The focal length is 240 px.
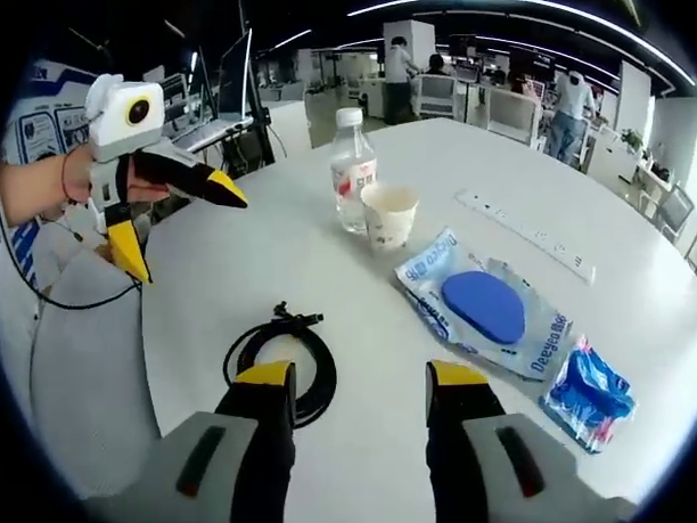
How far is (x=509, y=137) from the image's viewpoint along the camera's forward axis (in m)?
1.335

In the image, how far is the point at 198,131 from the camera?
0.565 metres

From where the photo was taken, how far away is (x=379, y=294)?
26.9cm

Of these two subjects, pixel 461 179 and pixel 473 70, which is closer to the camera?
pixel 461 179

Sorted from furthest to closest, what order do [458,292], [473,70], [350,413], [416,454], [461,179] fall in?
[473,70]
[461,179]
[458,292]
[350,413]
[416,454]

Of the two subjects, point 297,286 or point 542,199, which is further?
point 542,199

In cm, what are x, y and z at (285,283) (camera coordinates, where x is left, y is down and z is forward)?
(7.9, 2.7, 29.5)

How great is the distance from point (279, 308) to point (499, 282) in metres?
0.252

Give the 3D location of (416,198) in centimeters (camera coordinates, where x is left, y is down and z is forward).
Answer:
(-7.7, -7.1, 25.9)

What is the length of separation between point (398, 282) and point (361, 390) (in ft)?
0.436

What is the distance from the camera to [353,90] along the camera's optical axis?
385.0cm

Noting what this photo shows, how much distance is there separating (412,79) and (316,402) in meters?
3.639

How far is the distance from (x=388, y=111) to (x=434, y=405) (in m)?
3.846

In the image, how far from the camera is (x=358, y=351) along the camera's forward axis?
0.223m

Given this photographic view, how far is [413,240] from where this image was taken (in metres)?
0.326

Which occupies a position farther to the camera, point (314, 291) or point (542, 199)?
point (542, 199)

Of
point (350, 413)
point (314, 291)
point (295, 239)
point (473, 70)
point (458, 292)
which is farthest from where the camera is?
point (473, 70)

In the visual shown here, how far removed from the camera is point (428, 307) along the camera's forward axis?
0.234m

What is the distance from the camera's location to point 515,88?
1.235m

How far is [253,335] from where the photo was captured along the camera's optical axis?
0.764 ft

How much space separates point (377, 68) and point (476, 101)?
231.0 centimetres

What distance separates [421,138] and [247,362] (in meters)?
0.729

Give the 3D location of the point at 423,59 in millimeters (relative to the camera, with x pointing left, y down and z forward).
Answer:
(-1484, -4088, 3419)
